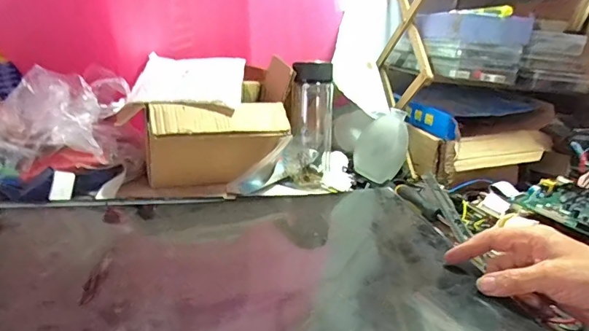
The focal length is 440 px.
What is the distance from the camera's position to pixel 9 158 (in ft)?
2.022

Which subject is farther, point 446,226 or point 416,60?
point 416,60

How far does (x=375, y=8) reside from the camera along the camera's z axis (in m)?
0.927

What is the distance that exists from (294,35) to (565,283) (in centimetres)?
66.0

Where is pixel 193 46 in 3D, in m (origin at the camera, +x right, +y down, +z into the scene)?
(-0.188, -0.222, 0.825)

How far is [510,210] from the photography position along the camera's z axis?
0.613m

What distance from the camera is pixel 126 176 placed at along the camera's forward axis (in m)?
0.693

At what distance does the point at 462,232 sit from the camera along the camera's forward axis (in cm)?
59.1

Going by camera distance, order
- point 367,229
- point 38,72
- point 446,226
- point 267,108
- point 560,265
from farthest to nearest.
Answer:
1. point 367,229
2. point 267,108
3. point 446,226
4. point 38,72
5. point 560,265

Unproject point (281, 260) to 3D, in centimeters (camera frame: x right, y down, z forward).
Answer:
(-3.5, 25.8, 120.3)

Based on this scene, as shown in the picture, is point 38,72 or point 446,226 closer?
point 38,72

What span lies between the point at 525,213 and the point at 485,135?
19.3 cm

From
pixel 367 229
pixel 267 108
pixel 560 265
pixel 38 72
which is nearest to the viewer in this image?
pixel 560 265

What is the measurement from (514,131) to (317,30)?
1.350 ft

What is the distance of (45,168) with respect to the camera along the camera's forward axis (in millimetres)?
621

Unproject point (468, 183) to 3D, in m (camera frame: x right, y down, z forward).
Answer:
(0.291, 0.030, 0.743)

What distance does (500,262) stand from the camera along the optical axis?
441 millimetres

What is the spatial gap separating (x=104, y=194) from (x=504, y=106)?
719 mm

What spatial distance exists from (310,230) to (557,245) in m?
0.452

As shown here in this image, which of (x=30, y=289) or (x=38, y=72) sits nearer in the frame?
(x=30, y=289)

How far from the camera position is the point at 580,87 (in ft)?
2.496

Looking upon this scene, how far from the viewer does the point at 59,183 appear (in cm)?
59.8

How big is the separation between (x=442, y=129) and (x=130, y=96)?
20.11 inches
